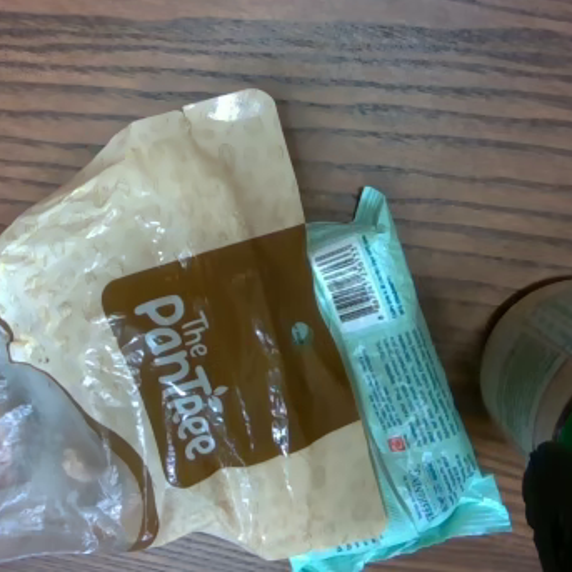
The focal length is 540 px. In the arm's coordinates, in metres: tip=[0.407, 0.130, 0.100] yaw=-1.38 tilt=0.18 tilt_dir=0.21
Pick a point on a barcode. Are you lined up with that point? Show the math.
Barcode: pixel (354, 280)
Going straight down, the gripper lands at: (268, 329)
Offset right in the picture ≈ 0.027 m
Offset up in the picture ≈ 0.012 m
Picture right, in the arm's axes = (cos(yaw), sin(yaw)) = (cos(-1.38), sin(-1.38)) = (0.190, -0.982)
Picture up, in the arm's axes = (-sin(yaw), cos(yaw)) = (0.982, 0.190)
Move = offset right · picture right + offset up · picture up = 0.027 · (0.190, -0.982) + 0.012 · (0.982, 0.190) = (0.017, -0.024) m
Target = tip + move = (0.407, 0.130) + (0.017, -0.024) = (0.424, 0.106) m
Distance to move = √(0.017² + (-0.024)²) = 0.029 m
Lined up (within 0.02 m)? 0.029 ≥ 0.02, so no
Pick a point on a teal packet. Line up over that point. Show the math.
Teal packet: pixel (407, 407)
Going straight down, the gripper lands at: (268, 329)
Offset right in the picture ≈ 0.047 m
Offset up in the picture ≈ -0.031 m
Picture right, in the arm's axes = (cos(yaw), sin(yaw)) = (cos(-1.38), sin(-1.38)) = (0.190, -0.982)
Picture up, in the arm's axes = (-sin(yaw), cos(yaw)) = (0.982, 0.190)
Move = offset right · picture right + offset up · picture up = 0.047 · (0.190, -0.982) + (-0.031) · (0.982, 0.190) = (-0.022, -0.052) m
Target = tip + move = (0.407, 0.130) + (-0.022, -0.052) = (0.385, 0.078) m
Distance to move = √((-0.022)² + (-0.052)²) = 0.056 m
Lined up before moving (within 0.02 m)? 0.056 ≥ 0.02, so no
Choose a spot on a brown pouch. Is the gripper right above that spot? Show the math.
Brown pouch: pixel (189, 356)
Going straight down, the gripper lands at: (268, 329)
Offset right in the picture ≈ -0.023 m
Offset up in the picture ≈ -0.007 m
Picture right, in the arm's axes = (cos(yaw), sin(yaw)) = (cos(-1.38), sin(-1.38)) = (0.190, -0.982)
Picture up, in the arm's axes = (-sin(yaw), cos(yaw)) = (0.982, 0.190)
Move = offset right · picture right + offset up · picture up = -0.023 · (0.190, -0.982) + (-0.007) · (0.982, 0.190) = (-0.011, 0.021) m
Target = tip + move = (0.407, 0.130) + (-0.011, 0.021) = (0.396, 0.151) m
Distance to move = √((-0.011)² + 0.021²) = 0.024 m
Lined up (within 0.02 m)? 0.024 ≥ 0.02, so no
